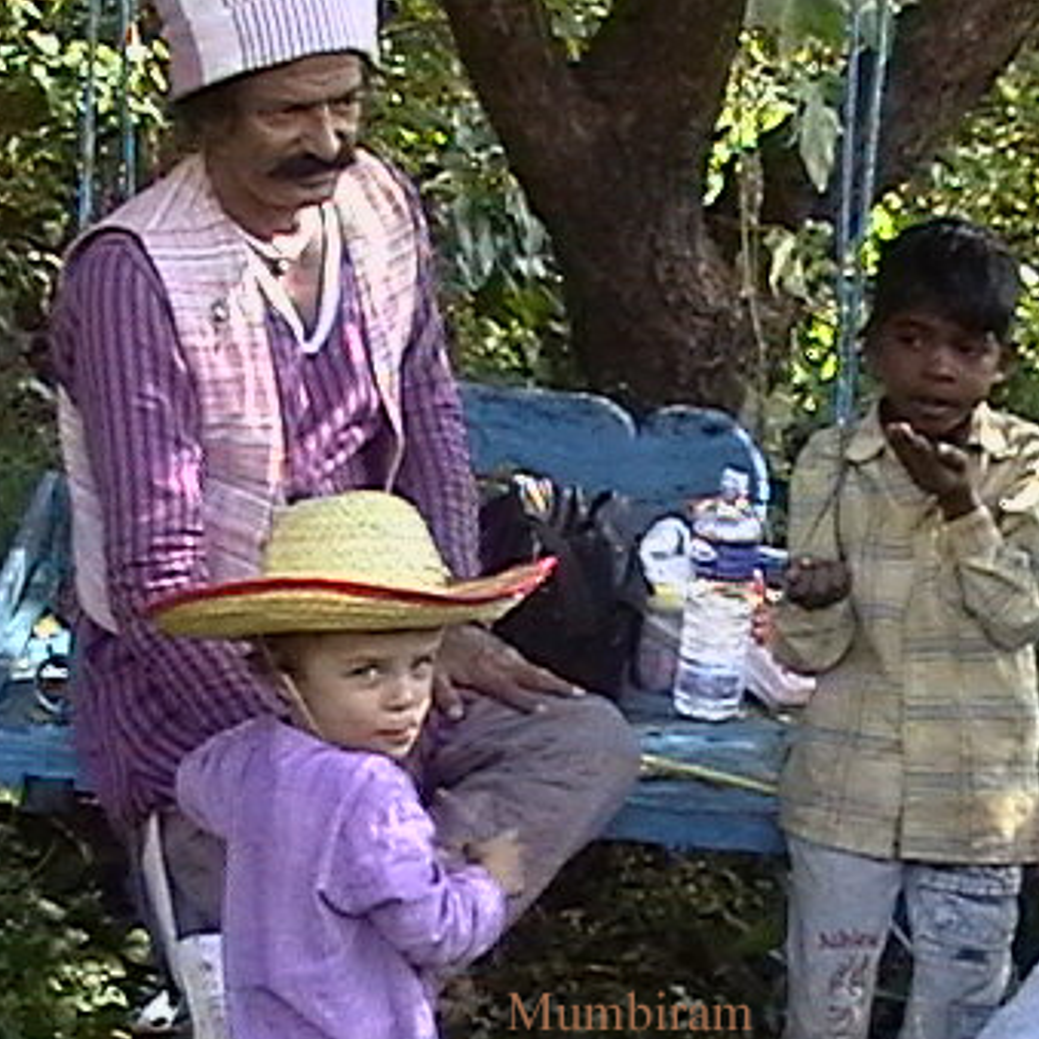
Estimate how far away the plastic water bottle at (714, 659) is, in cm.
412.1
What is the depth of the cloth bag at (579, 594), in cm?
424.6
